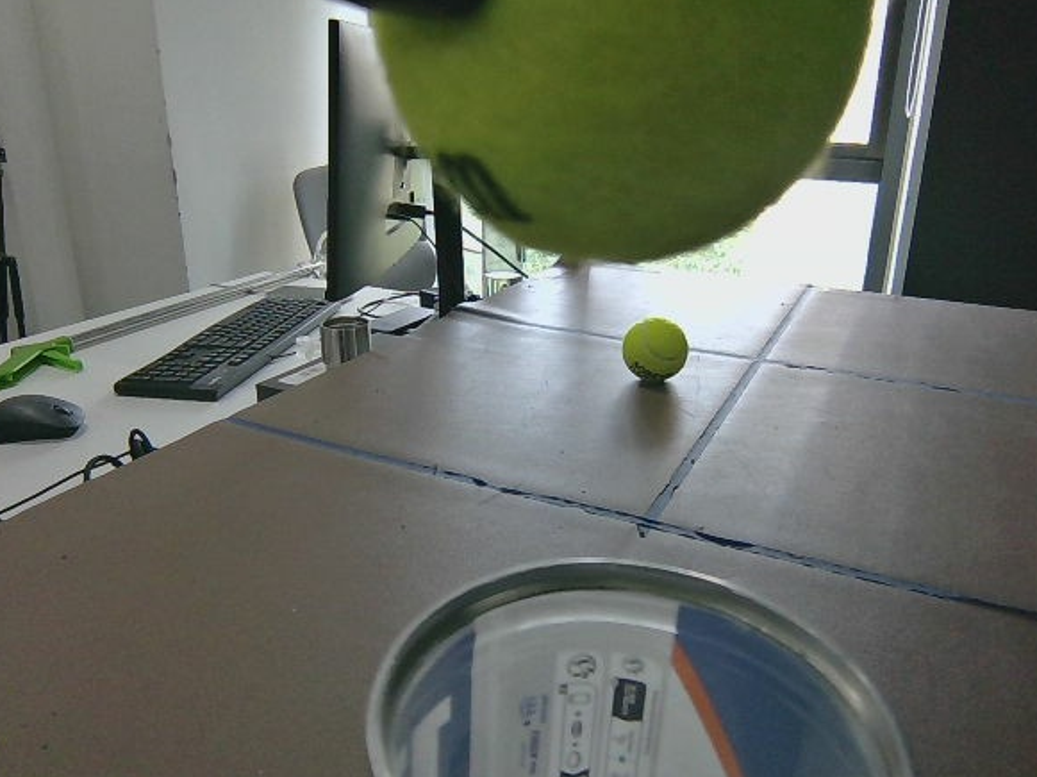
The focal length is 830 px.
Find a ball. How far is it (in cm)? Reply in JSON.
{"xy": [622, 77], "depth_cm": 11.3}
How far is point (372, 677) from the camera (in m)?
0.43
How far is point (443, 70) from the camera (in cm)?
11.8
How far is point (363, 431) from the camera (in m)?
0.73
